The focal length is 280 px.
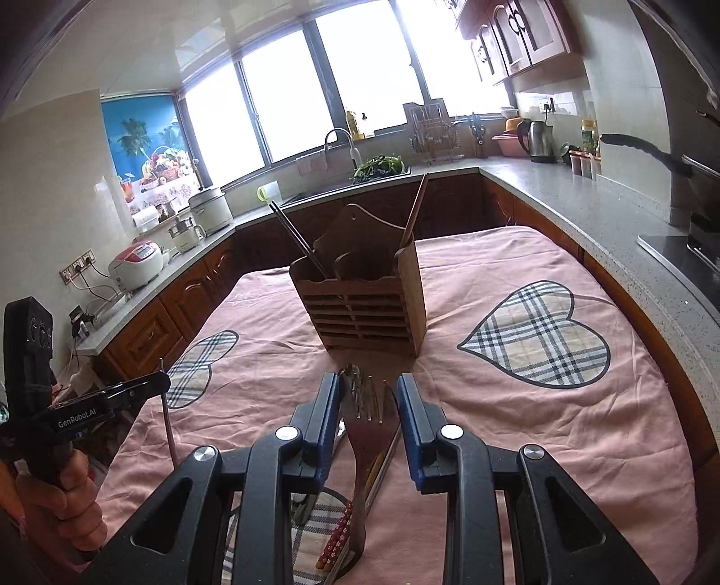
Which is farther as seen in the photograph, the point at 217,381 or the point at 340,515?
the point at 217,381

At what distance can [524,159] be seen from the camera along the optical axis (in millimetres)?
1148

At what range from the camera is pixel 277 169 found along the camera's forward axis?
1815mm

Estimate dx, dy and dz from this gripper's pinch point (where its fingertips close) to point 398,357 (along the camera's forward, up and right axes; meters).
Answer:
(0.224, -0.026, 0.041)

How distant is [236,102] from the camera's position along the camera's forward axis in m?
1.66

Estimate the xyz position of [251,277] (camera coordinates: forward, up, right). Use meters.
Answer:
(0.736, 0.087, -0.324)

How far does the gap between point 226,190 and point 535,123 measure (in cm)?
226.8

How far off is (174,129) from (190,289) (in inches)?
68.74

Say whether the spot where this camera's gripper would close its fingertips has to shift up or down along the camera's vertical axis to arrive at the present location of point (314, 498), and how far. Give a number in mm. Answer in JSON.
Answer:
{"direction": "down", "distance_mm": 146}

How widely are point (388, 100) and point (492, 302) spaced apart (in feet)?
6.29

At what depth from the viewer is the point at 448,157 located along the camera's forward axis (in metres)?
1.46

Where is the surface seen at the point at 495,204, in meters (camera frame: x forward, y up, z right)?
(1.024, 0.438, 0.546)

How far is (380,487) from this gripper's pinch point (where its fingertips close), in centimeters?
15.1

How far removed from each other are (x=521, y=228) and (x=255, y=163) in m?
2.19

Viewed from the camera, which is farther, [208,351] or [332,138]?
[332,138]

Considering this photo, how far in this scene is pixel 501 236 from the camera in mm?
551

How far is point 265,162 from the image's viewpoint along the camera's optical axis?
6.402 feet

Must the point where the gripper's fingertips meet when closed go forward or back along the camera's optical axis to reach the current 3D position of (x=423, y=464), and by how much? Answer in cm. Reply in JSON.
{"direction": "back", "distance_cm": 5.7}

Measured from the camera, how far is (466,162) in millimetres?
1309

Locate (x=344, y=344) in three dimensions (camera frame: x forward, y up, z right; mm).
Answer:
(386, -51, -29)

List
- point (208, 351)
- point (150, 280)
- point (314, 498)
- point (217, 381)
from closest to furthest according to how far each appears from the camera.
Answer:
1. point (314, 498)
2. point (217, 381)
3. point (208, 351)
4. point (150, 280)

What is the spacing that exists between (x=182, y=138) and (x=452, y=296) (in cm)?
267.4

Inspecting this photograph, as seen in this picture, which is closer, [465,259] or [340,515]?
[340,515]

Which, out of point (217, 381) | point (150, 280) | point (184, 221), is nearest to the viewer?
point (217, 381)

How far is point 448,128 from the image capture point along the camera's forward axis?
4.435ft

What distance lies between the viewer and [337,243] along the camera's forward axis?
1.180 feet

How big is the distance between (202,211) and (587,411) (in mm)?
1966
